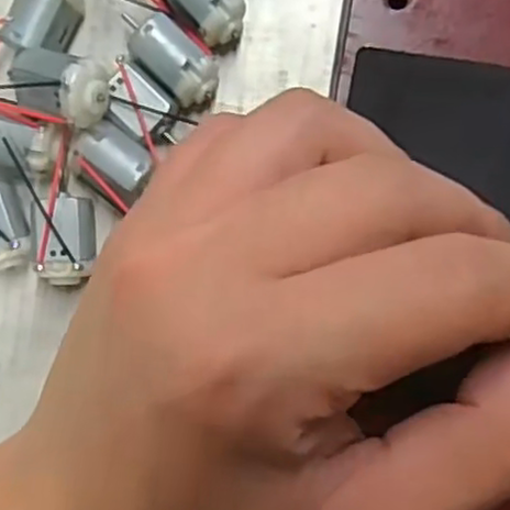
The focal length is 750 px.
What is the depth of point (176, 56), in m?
0.226
